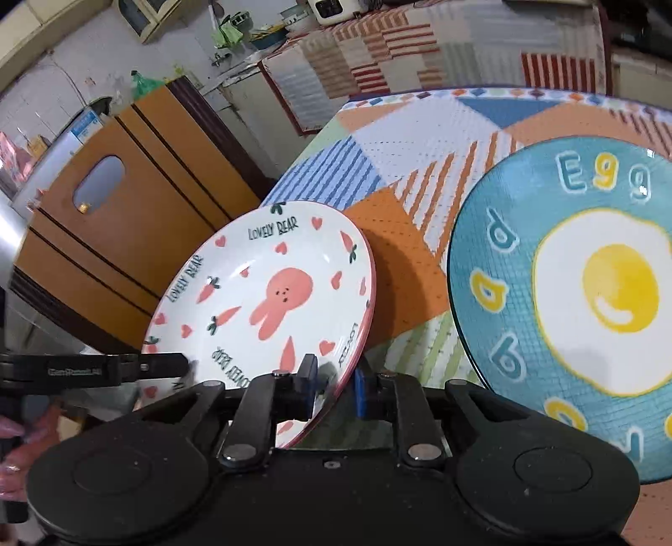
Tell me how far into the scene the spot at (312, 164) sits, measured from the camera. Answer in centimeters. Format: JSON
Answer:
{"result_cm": 32.2}
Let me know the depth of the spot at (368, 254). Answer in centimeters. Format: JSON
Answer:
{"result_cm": 16.0}
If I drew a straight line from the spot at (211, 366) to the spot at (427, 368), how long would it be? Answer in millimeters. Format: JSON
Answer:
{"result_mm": 153}
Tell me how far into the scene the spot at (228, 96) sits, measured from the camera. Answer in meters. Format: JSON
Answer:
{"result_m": 1.385}
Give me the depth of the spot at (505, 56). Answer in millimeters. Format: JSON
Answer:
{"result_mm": 638}
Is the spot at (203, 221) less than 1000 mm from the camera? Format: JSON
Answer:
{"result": true}
